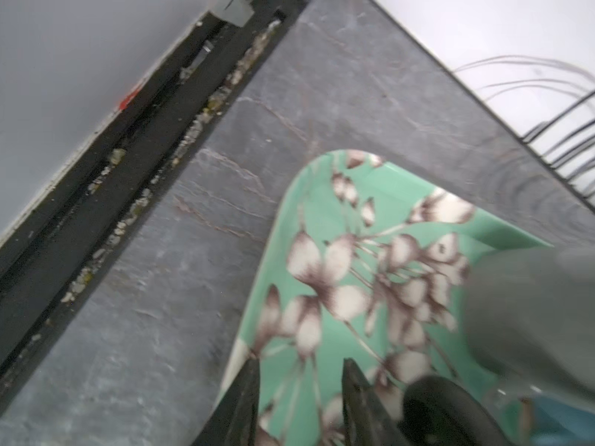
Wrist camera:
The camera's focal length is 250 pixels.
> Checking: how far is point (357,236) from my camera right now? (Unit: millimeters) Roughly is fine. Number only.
150
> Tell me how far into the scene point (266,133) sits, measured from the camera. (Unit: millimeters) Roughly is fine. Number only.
147
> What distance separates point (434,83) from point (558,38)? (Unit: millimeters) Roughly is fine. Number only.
91
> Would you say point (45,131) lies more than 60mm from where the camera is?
yep
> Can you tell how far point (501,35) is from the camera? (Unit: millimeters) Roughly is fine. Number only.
197
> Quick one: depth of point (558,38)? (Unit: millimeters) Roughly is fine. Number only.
184
